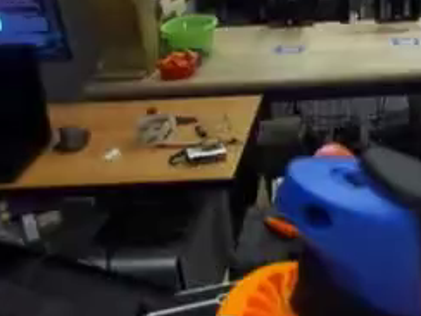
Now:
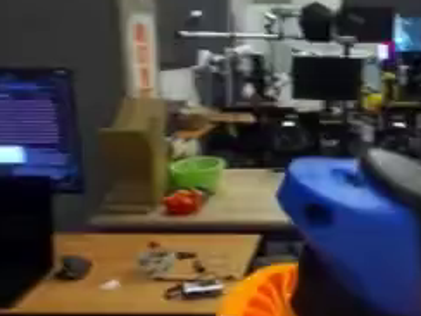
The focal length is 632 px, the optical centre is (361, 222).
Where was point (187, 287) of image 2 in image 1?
[190, 152]
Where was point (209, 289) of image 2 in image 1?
[214, 153]
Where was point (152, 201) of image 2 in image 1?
[146, 65]
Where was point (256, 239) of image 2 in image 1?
[258, 100]
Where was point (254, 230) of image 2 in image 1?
[255, 91]
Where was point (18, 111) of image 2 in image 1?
out of view
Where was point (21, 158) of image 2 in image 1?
out of view
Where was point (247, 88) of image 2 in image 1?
out of view
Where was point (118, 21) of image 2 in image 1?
out of view
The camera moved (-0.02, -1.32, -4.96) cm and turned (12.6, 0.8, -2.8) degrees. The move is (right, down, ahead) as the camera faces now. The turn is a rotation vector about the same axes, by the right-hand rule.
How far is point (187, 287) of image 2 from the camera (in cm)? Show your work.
Match in image 1: (190, 152)
Lens distortion: small
Corrected for the turn = (190, 152) rotated by (-12.6, -0.8, 2.8) degrees = (181, 283)
Shift in x = 181 − 187 = -6 px, too small to triangulate
Estimated depth ≈ 154.4 cm
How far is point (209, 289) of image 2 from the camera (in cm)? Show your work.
Match in image 1: (214, 153)
Lens distortion: small
Corrected for the turn = (214, 153) rotated by (-12.6, -0.8, 2.8) degrees = (205, 285)
Shift in x = 205 − 209 = -4 px, too small to triangulate
Estimated depth ≈ 154.8 cm
